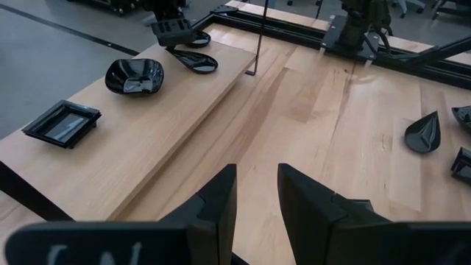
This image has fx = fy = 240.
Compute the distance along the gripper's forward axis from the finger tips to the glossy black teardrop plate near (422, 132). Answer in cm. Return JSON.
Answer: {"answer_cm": 26.9}
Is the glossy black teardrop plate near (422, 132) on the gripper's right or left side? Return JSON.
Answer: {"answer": "right"}
